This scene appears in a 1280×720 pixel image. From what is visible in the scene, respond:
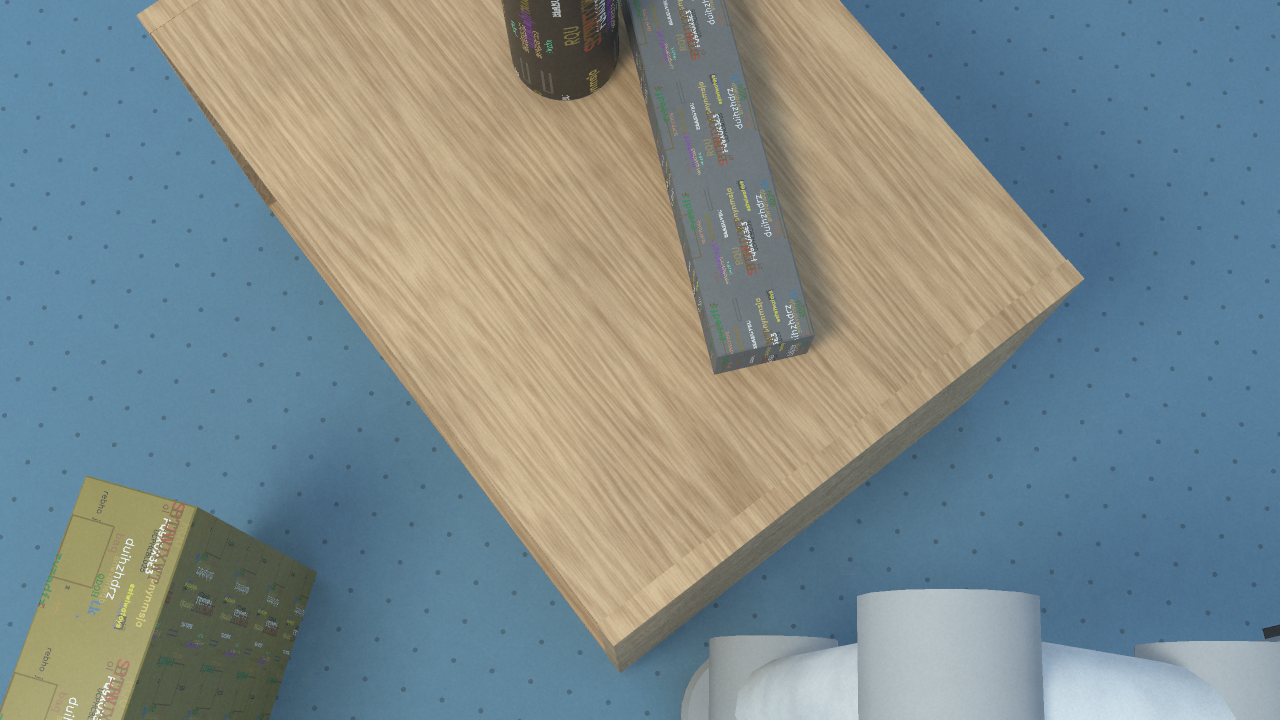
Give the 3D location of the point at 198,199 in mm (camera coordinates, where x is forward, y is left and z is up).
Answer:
(1051, 293, 106)

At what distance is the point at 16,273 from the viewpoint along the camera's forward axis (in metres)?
1.038

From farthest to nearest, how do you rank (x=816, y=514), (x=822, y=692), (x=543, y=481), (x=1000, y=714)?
(x=816, y=514) > (x=543, y=481) > (x=822, y=692) > (x=1000, y=714)

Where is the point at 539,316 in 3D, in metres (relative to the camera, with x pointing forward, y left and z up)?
(0.751, 0.048, 0.021)

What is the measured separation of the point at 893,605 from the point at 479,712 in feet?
1.577

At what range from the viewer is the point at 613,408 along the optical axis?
2.429 feet

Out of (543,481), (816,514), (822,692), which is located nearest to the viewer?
(822,692)

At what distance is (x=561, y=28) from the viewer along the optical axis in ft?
2.280

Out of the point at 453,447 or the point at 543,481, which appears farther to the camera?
the point at 453,447

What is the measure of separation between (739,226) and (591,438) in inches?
4.71

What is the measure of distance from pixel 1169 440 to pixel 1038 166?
20.0 centimetres

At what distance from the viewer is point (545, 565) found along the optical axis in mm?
981

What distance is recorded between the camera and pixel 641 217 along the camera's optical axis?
76.3 centimetres

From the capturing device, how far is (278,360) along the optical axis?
1024mm

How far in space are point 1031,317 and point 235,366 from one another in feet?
1.720

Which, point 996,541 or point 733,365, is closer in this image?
point 733,365

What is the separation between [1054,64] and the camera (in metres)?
1.074

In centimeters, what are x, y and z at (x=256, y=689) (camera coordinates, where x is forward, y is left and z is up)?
(91.9, 22.3, -19.1)

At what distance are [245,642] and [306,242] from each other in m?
0.283

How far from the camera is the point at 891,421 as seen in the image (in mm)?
739

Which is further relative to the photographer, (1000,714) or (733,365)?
(733,365)

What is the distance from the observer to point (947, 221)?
762 millimetres

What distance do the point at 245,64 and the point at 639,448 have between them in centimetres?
27.4
